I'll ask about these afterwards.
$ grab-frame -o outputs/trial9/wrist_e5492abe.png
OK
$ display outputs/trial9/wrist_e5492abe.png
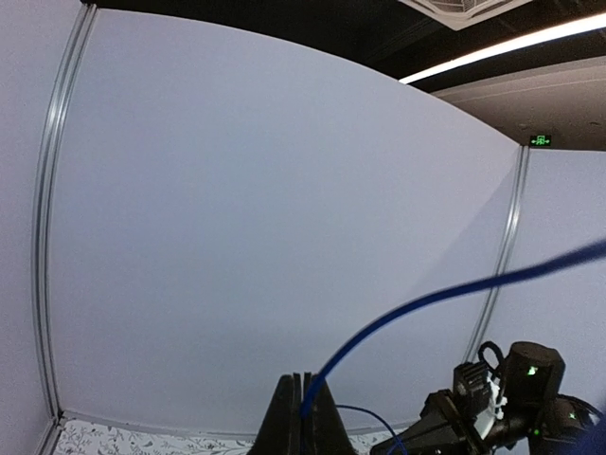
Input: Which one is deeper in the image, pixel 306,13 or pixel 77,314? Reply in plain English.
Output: That's pixel 306,13.
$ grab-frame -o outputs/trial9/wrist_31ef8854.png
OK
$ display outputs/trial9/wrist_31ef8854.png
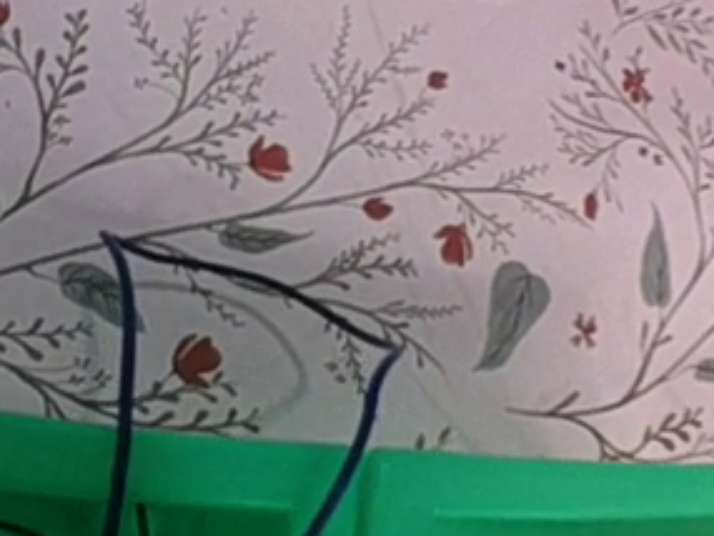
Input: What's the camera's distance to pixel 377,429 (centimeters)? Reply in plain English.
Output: Around 21.1 cm.
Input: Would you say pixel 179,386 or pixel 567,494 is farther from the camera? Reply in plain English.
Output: It's pixel 179,386.
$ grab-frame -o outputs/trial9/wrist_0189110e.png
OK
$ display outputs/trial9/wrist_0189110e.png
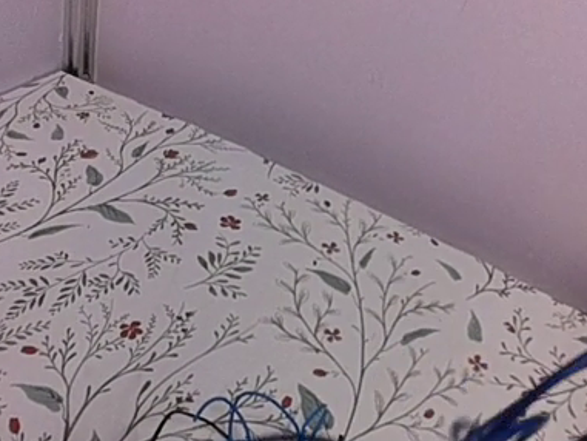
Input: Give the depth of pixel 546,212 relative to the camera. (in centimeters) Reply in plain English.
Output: Approximately 44.5 cm.
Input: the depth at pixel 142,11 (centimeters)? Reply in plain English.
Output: It's 54.7 cm away.
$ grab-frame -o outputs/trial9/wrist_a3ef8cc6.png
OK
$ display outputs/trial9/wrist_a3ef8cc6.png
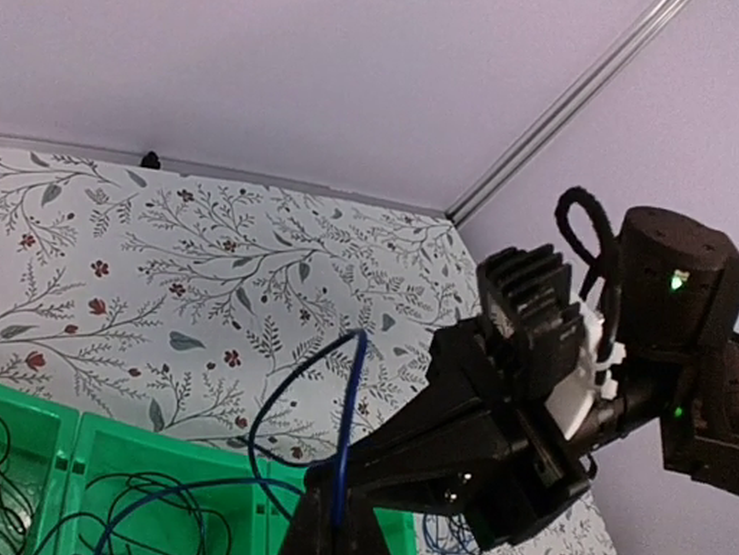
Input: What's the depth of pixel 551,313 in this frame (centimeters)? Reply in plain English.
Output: Pixel 551,313 sits about 13.7 cm away.
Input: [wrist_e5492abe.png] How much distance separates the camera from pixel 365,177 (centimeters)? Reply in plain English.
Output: It's about 69.9 cm away.
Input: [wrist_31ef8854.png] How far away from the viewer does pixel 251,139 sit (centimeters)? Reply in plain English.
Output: Roughly 20.9 cm from the viewpoint.
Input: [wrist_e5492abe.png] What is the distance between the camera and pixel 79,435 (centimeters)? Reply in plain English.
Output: It's about 51.6 cm away.
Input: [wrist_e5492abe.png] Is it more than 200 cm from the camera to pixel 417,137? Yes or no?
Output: no
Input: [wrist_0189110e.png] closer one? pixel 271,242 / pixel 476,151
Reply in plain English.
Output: Pixel 271,242, it seems.
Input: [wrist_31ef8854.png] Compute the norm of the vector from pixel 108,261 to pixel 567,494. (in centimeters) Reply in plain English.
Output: They're about 11.3 cm apart.
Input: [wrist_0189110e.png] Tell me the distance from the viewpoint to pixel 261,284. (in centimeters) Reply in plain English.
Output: It's roughly 35.5 cm from the lens.
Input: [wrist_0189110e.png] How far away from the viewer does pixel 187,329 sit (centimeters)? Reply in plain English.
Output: It's roughly 31.2 cm from the lens.
